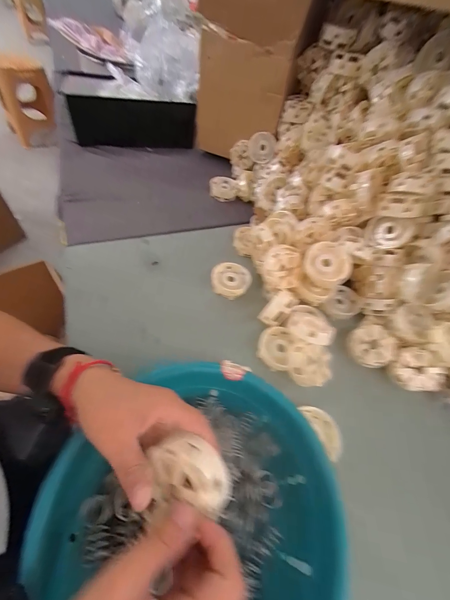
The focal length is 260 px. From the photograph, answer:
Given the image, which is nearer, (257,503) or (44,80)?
(257,503)

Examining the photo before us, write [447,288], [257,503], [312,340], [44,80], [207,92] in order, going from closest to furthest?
1. [257,503]
2. [312,340]
3. [447,288]
4. [207,92]
5. [44,80]

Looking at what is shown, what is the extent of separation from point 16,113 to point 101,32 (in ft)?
5.099

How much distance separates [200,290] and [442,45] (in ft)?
1.927

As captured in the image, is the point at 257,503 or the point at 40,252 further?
the point at 40,252

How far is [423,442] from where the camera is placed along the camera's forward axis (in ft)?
1.305

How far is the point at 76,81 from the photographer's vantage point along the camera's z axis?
2.449ft

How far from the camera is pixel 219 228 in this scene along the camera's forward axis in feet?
1.898

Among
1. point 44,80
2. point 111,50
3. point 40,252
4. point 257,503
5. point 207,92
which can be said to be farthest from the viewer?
point 44,80

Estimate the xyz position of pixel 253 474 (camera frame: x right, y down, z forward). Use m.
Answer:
(0.033, 0.200, 0.297)

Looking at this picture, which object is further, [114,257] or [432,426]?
[114,257]

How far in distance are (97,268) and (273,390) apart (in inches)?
15.22

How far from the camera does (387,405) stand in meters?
0.427

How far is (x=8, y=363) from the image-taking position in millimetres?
259

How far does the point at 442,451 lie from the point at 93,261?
2.135 ft

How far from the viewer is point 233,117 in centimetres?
74.0

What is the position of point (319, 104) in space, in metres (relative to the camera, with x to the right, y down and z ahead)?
(0.201, -0.417, 0.553)

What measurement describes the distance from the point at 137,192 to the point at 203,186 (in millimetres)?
163

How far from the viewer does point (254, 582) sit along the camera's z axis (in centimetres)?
24.8

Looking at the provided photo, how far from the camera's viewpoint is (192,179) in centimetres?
67.4

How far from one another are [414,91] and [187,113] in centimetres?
54.2

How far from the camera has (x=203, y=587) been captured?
0.148 metres

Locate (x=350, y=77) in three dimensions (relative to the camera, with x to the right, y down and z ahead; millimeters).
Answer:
(237, -422, 492)
